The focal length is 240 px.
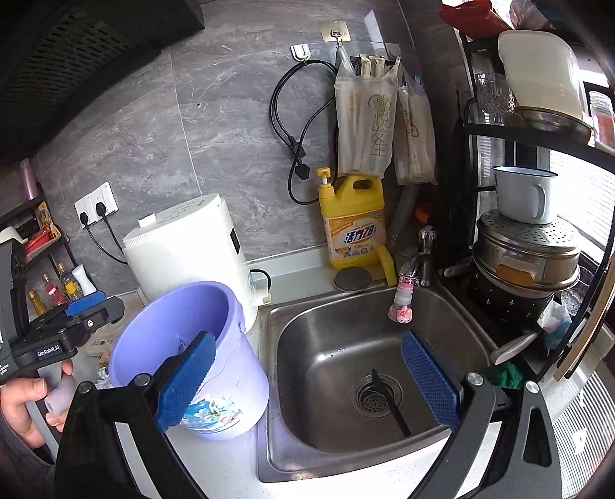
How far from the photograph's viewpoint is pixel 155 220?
0.374 m

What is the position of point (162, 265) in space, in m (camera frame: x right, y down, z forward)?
(-0.228, 0.004, 0.321)

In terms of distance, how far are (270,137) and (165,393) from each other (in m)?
0.515

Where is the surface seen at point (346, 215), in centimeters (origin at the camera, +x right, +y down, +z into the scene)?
(8.1, -10.1, 48.5)

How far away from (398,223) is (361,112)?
27.4 cm

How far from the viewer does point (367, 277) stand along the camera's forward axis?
0.506 meters

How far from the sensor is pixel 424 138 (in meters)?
0.395

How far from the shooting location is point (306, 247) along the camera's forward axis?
601mm

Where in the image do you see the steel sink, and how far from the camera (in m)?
[346, 338], 0.525 m

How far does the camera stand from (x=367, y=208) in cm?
48.3

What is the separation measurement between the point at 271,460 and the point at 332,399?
245 mm

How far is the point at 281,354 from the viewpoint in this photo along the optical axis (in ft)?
1.326

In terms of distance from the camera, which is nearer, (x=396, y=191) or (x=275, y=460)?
(x=275, y=460)

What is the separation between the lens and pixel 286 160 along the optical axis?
1.614ft

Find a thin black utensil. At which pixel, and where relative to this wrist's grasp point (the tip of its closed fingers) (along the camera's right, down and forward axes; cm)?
[390,401], offset (17.2, 25.2, 27.9)

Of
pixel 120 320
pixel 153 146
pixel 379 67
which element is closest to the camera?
pixel 379 67

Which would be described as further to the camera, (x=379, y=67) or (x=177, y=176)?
(x=177, y=176)

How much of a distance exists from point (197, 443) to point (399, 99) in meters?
0.706

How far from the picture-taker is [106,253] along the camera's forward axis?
514 mm
